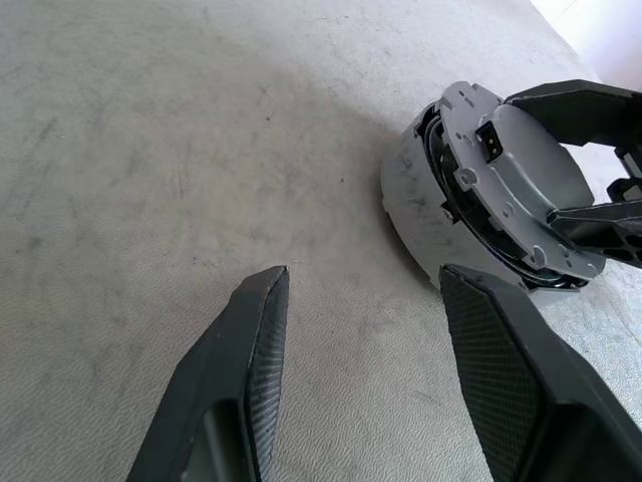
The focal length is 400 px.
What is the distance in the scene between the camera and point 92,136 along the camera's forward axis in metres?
0.100

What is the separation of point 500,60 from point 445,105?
222mm

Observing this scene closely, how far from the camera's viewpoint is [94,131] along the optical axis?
0.101 meters

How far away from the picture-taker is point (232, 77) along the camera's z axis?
0.458ft

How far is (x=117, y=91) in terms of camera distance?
4.39 inches

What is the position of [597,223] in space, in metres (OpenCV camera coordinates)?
(0.085, -0.006, 0.120)

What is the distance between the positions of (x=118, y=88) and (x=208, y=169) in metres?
0.034

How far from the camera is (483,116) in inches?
5.80

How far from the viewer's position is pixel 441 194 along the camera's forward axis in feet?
0.403

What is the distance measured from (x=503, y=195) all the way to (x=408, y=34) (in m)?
0.167

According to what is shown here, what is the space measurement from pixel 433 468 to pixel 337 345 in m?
0.038

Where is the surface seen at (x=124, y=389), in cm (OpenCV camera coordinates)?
(-3.7, 2.7, 7.3)

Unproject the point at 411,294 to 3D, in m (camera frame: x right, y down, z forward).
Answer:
(0.028, 0.016, 0.122)

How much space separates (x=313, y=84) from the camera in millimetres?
162

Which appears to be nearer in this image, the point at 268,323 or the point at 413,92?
the point at 268,323

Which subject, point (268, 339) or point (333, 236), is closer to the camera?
point (268, 339)

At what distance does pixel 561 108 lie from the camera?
6.44 inches

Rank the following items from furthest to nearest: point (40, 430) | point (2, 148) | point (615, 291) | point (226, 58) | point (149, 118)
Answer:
1. point (615, 291)
2. point (226, 58)
3. point (149, 118)
4. point (2, 148)
5. point (40, 430)

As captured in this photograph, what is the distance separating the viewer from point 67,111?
10.0 cm

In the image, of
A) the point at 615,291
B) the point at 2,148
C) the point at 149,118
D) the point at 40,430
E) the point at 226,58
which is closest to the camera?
the point at 40,430

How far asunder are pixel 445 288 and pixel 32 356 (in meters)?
0.101

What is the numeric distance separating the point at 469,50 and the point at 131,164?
272mm

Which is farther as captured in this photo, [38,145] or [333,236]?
[333,236]
